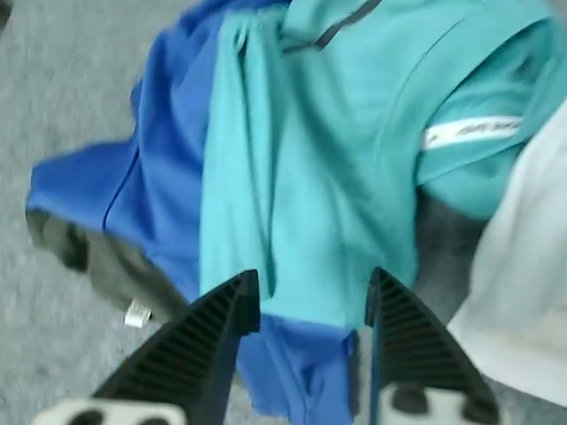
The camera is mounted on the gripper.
How far is the grey tabletop located at <54, 88> from the olive shirt located at <97, 262>? Report lengths in metres. 0.165
Is the distance from the camera to the blue shirt located at <159, 177> greater than the distance to the olive shirt located at <97, 262>? Return a boolean. false
What's the distance to the teal shirt located at <328, 158> from the camera position? Report lengths in metres. 0.175
Estimate how far from the lens the grey tabletop located at <54, 88> is. Report lengths in metres. 0.313
Quick one: pixel <293, 242> or pixel <331, 366>, which is farther out from the camera? pixel <331, 366>
How far off is the blue shirt located at <159, 177> from the teal shirt located at <328, 158>? Report lengths in metres. 0.078
Give the 3D distance separating pixel <331, 366> and the white label located at <469, 130>. Report lengths in metres. 0.129
Please tell me the depth of the white label located at <469, 130> as seen from the camera. Report lengths in metres. 0.185
